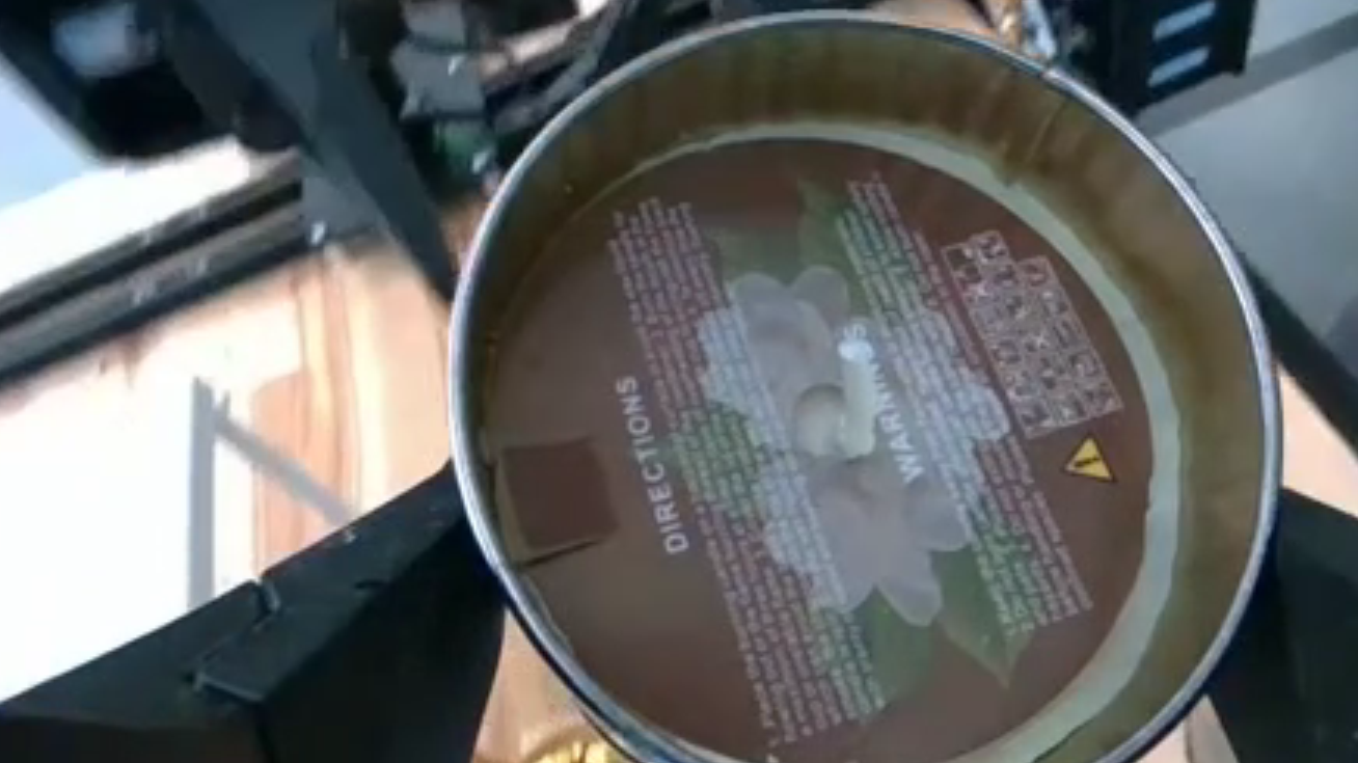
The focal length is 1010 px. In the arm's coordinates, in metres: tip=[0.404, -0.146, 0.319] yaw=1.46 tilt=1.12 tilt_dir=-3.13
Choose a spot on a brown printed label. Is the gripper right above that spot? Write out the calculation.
Brown printed label: pixel (823, 446)
Spot straight below the gripper: (848, 525)
Gap right in the picture ~ 0.000 m
Gap up in the picture ~ 0.001 m
Picture right, in the arm's axes = (cos(yaw), sin(yaw)) = (cos(1.46), sin(1.46)) = (0.111, 0.994)
Picture up, in the arm's axes = (-sin(yaw), cos(yaw)) = (-0.994, 0.111)
Move = gap right * picture right + gap up * picture up = 0.000 * (0.111, 0.994) + 0.001 * (-0.994, 0.111) = (-0.001, 0.000) m
New position = tip + move = (0.404, -0.146) + (-0.001, 0.000) = (0.403, -0.146) m
Length of the move = sqrt((-0.001)**2 + 0.000**2) = 0.001 m
Lined up (within 0.02 m)? 0.001 < 0.02, so yes
